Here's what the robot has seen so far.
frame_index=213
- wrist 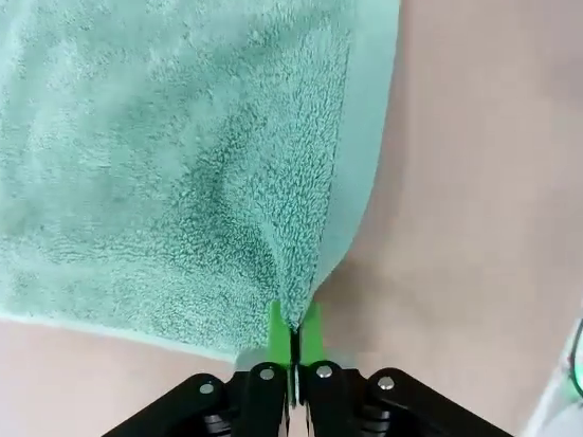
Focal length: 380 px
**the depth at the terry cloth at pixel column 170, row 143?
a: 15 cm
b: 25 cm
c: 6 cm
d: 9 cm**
a: 15 cm

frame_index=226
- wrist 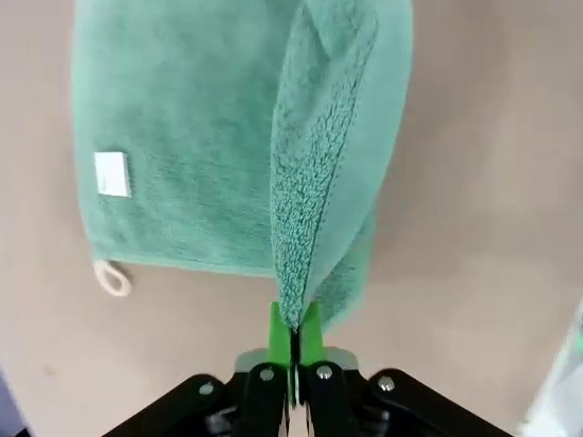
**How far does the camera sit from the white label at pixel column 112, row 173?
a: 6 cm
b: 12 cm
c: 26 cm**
c: 26 cm

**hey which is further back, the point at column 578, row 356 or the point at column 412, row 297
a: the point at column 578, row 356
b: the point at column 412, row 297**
a: the point at column 578, row 356

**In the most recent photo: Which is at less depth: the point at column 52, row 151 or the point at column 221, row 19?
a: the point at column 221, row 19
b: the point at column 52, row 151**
a: the point at column 221, row 19

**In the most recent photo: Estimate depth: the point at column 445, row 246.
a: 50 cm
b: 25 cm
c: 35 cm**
b: 25 cm

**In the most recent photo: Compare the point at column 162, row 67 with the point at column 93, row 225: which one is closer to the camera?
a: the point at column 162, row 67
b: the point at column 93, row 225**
a: the point at column 162, row 67

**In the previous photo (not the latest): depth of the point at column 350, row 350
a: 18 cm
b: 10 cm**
a: 18 cm

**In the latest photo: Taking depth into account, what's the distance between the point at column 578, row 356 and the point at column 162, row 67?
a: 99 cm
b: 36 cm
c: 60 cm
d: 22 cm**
c: 60 cm

